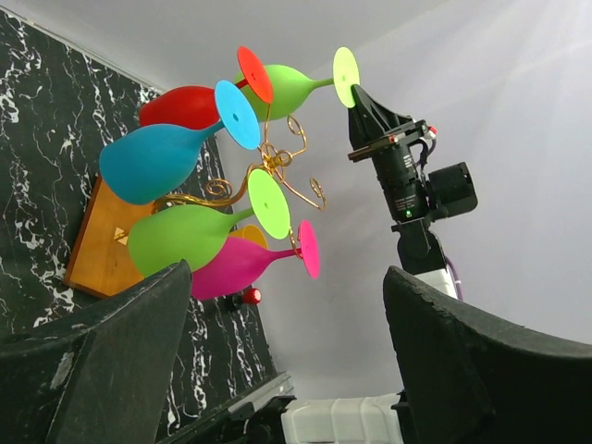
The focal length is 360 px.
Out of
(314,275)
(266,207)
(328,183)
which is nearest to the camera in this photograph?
(266,207)

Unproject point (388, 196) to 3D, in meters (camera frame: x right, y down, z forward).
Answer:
(0.146, -0.041, 0.536)

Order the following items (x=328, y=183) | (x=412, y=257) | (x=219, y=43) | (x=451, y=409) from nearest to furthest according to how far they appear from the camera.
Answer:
(x=451, y=409) → (x=412, y=257) → (x=219, y=43) → (x=328, y=183)

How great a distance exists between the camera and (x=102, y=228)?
561mm

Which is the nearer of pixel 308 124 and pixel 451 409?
pixel 451 409

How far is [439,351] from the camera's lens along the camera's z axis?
0.091 m

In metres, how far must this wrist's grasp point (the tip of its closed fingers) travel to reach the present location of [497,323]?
0.082

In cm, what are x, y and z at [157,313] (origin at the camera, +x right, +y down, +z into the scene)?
(-4.1, 2.7, 11.2)

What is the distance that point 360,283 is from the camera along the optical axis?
85.5cm

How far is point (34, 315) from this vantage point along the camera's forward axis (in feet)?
1.487

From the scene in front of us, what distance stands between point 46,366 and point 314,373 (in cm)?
90.2

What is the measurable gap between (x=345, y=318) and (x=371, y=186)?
0.321 m

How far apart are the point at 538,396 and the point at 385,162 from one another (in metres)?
0.481

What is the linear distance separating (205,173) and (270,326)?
0.426m

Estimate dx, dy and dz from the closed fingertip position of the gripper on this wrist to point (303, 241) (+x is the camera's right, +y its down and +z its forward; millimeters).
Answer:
(20, 2, 293)

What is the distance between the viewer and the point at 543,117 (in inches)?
27.98

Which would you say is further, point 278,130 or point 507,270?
point 278,130

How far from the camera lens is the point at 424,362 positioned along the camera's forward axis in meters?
0.101

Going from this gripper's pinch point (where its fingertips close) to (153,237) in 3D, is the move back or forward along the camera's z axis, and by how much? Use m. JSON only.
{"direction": "forward", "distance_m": 0.240}

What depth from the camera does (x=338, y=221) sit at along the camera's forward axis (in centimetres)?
89.4

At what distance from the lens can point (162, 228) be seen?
388mm

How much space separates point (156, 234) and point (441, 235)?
61.5 cm

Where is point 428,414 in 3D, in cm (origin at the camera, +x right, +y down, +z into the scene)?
(3.8, 5.2, 9.8)

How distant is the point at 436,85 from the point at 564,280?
48.3cm

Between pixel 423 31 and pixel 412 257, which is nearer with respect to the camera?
pixel 412 257

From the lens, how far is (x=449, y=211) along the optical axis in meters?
0.506

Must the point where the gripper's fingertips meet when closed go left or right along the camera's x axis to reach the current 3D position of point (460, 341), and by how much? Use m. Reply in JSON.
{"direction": "right", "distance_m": 0.040}
